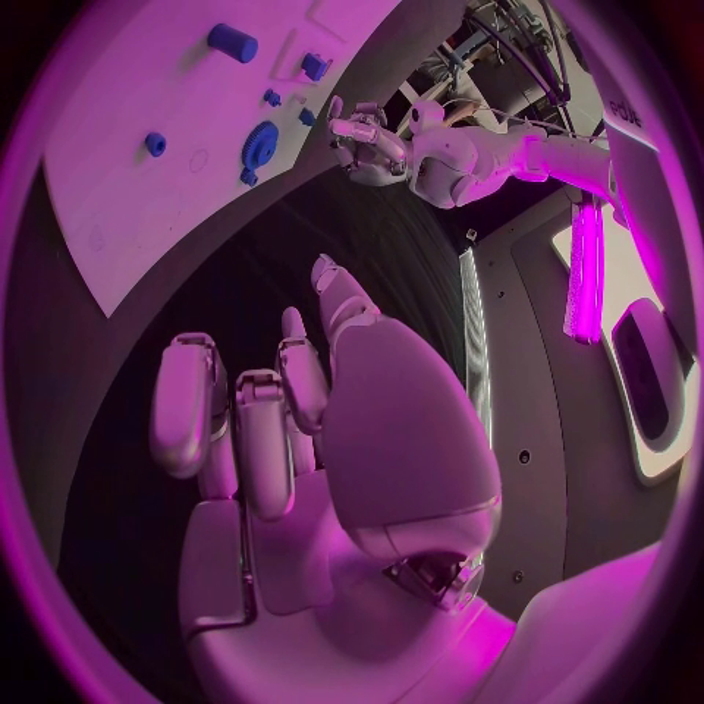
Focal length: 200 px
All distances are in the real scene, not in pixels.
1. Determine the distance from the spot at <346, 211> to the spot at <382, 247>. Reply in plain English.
Straight line: 27.1 cm.
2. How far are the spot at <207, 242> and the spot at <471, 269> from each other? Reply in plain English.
Best guess: 291.1 cm.
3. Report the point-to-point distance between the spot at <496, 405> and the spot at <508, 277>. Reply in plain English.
Roughly 134.3 cm in a straight line.
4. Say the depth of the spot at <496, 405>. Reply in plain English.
Its depth is about 120.1 cm.
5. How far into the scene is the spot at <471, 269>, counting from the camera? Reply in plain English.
229.5 cm, roughly.
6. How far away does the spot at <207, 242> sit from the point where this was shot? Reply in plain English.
Close to 26.0 cm.
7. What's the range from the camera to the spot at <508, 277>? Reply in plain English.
It's about 174.2 cm away.
